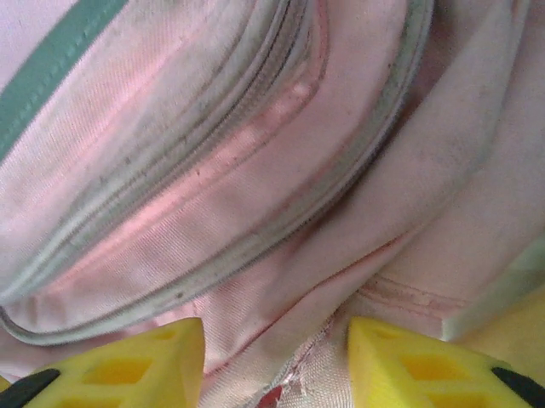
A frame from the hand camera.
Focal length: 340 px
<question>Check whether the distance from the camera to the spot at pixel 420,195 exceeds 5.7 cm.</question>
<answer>Yes.</answer>
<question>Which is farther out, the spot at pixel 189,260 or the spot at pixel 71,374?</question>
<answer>The spot at pixel 189,260.</answer>
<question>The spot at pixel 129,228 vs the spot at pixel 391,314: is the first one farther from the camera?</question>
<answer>Yes.</answer>
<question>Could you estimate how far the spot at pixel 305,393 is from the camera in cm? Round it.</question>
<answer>Approximately 10 cm.</answer>
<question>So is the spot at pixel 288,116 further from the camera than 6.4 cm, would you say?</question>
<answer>Yes.</answer>
